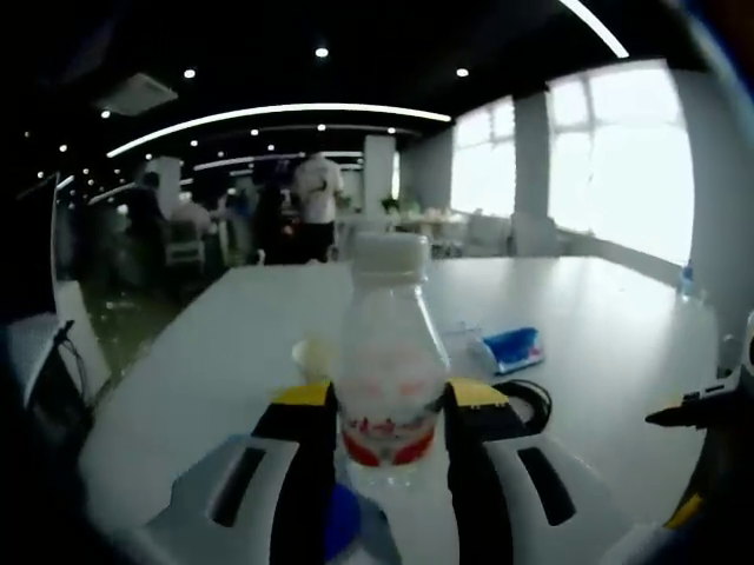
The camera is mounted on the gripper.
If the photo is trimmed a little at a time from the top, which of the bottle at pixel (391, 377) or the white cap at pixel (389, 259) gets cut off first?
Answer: The white cap
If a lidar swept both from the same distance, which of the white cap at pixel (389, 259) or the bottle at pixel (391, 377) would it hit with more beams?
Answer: The bottle
